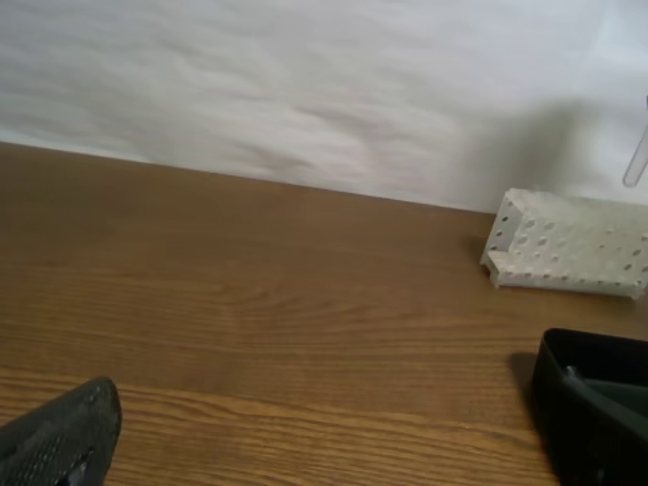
Give the depth of the tube at <644, 146> relative to the camera.
A. 0.59 meters
B. 0.34 meters
-> A
Farther one, the spot at pixel <290, 309> or the white wall at <312, 81>?
A. the white wall at <312, 81>
B. the spot at pixel <290, 309>
-> A
What is the depth value of the spot at pixel <543, 340>?
A. 0.18 meters
B. 0.34 meters
C. 0.05 meters
D. 0.10 meters
-> B
Distance of the spot at pixel <442, 84> from the lens?
A. 1.23 meters
B. 0.26 meters
C. 0.56 meters
D. 2.71 meters
-> C
Report the point-to-point distance between the white wall at <312, 81> and the tube at <644, 146>.
A. 0.46 meters
B. 0.80 meters
-> A
What's the depth to the spot at pixel <145, 138>?
A. 0.11 meters
B. 0.62 meters
C. 0.35 meters
D. 0.20 meters
-> B
At what distance from the camera does the spot at pixel <361, 153> appear?
A. 0.61 meters
B. 2.26 meters
C. 1.18 meters
-> A
Give me the depth of the spot at pixel <331, 172>.
A. 1.24 meters
B. 0.32 meters
C. 0.63 meters
-> C
